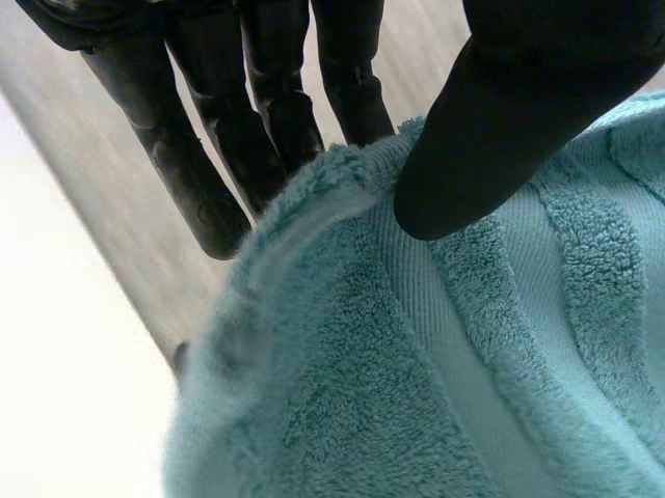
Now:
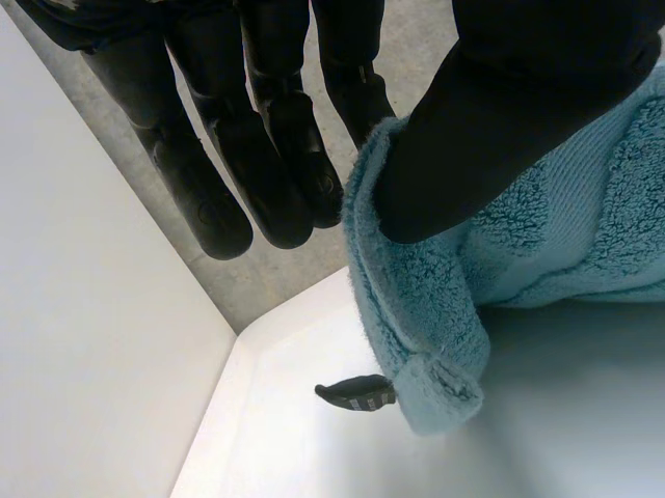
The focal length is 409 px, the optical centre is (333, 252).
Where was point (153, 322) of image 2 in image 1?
[155, 455]
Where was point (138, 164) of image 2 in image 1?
[145, 292]
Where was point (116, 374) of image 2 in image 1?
out of view
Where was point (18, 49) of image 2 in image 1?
[53, 199]
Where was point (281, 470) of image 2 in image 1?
out of view
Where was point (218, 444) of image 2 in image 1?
out of view
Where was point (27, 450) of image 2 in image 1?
out of view
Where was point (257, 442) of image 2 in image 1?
out of view
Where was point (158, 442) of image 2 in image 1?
out of view
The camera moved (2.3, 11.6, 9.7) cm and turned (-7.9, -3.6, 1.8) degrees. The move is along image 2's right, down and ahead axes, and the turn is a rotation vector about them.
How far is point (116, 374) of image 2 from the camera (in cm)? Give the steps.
Match in image 1: out of view, so can't triangulate
Depth ≈ 38.5 cm
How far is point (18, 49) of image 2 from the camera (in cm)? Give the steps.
Match in image 1: (53, 199)
Lens distortion: small
Without the rotation = (53, 199) rotated by (7.9, 3.6, -1.8) degrees = (80, 152)
Shift in y = 152 − 49 = 103 px
Pixels from centre = 152 − 252 = -100 px
Depth = (focal length × move down − pixels from centre × move ahead) ÷ shift = (409 × 11.6 − (-100) × 9.7) ÷ 103 = (4744.4 − (-970)) ÷ 103 = 5714.4 ÷ 103 = 55.5 cm
